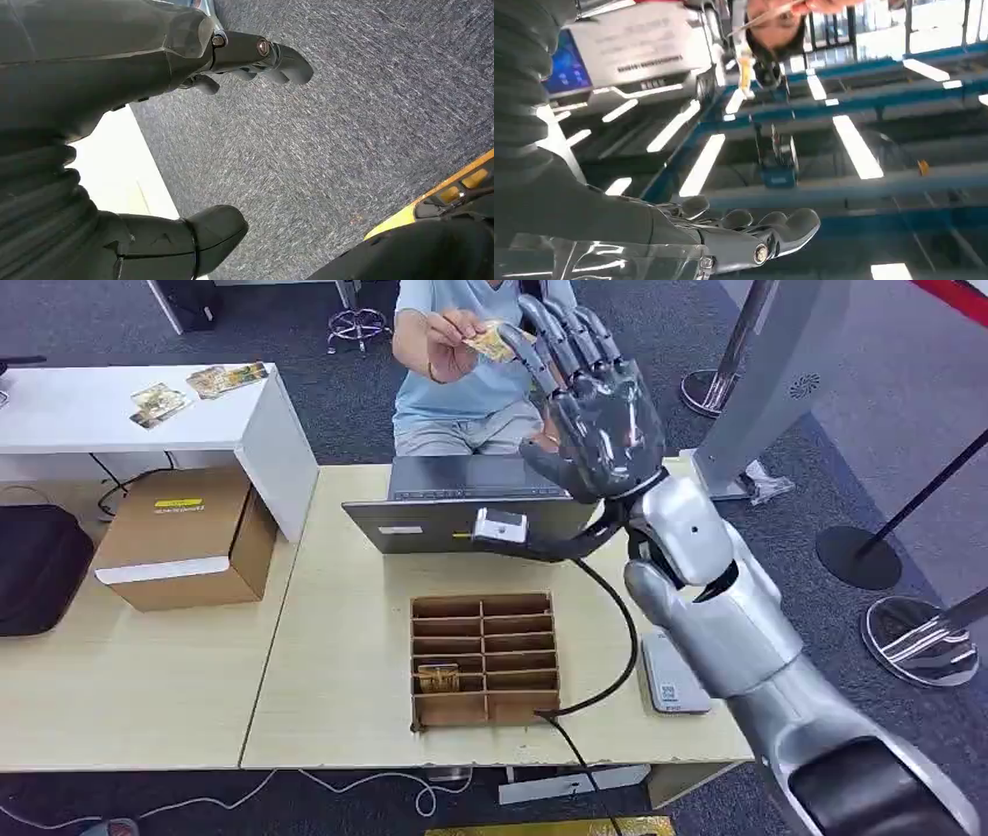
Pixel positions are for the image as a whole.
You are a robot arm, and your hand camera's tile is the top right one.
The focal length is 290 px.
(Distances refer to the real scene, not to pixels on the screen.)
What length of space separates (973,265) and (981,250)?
129mm

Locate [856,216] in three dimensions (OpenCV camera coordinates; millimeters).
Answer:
(854, 561, 2100)

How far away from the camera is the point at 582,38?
4.583 m

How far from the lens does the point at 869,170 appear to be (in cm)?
250.0

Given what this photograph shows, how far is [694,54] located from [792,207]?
3274 millimetres

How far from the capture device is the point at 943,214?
2.019 meters

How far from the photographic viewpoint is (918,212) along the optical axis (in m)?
2.035

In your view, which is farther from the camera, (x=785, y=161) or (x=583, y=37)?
(x=583, y=37)

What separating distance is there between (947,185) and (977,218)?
0.927ft

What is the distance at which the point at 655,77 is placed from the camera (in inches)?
190.83

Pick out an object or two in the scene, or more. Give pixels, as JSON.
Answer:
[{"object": "card", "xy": [773, 12]}]

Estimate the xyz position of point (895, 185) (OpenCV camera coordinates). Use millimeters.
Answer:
(1217, 363, 2242)

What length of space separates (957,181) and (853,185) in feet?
2.444

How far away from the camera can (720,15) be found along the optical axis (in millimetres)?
1959

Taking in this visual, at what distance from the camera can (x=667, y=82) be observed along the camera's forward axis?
4.864 meters

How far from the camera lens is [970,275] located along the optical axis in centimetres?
169.3
